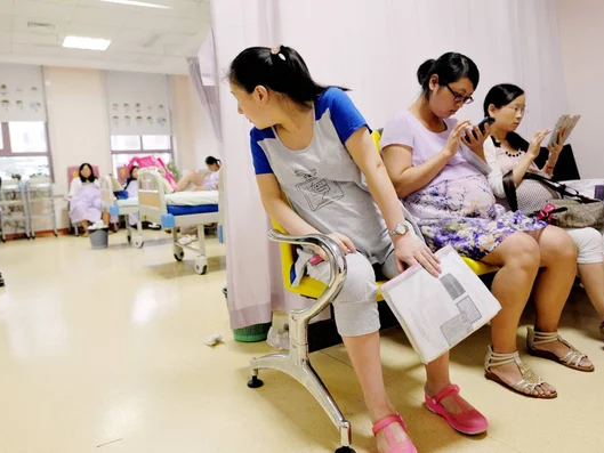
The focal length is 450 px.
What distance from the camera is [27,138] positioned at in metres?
7.44

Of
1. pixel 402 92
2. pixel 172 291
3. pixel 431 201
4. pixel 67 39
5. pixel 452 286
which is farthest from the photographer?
pixel 67 39

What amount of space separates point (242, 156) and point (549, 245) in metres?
1.20

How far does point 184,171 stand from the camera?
331 inches

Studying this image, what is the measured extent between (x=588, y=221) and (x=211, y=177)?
4.70 meters

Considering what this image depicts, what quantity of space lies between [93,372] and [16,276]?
2747 millimetres

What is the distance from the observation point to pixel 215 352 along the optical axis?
6.41 feet

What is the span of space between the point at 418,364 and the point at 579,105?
2318 mm

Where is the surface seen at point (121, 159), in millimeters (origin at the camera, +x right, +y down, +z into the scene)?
(-3274, -1222, 8178)

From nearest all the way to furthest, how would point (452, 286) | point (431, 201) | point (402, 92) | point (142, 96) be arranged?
point (452, 286)
point (431, 201)
point (402, 92)
point (142, 96)

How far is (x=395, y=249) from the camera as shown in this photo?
1257 mm

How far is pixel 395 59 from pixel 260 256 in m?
1.19

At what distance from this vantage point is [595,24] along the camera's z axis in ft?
9.43

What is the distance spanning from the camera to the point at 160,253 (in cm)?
482

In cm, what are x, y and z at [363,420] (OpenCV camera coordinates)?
(18, 58, 134)

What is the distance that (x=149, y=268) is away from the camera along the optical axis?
4006 mm

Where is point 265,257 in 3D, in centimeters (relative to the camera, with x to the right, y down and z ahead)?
(-16, 13, 195)

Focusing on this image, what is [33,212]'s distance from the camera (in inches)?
287

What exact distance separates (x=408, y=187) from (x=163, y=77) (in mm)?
7826

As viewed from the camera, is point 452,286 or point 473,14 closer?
point 452,286

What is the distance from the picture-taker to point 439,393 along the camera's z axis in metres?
1.32

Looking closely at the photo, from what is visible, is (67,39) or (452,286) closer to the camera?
(452,286)

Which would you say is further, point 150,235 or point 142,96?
point 142,96
